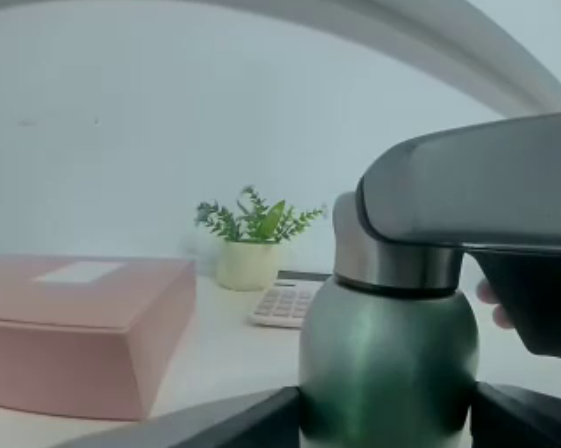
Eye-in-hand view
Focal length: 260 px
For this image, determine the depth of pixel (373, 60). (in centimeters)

57.2cm

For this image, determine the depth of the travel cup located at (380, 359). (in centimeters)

4.8cm

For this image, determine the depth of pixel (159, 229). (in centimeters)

52.8cm

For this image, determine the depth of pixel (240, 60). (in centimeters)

53.5cm

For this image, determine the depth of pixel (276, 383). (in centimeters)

18.7cm

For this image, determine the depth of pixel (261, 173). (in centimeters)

55.1cm

